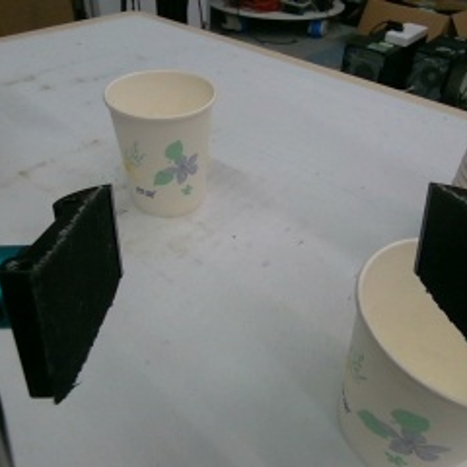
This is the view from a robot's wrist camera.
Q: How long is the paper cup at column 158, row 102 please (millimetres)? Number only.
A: 99
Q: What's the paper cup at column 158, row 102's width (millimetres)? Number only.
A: 56
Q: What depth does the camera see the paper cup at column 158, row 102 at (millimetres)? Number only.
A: 297
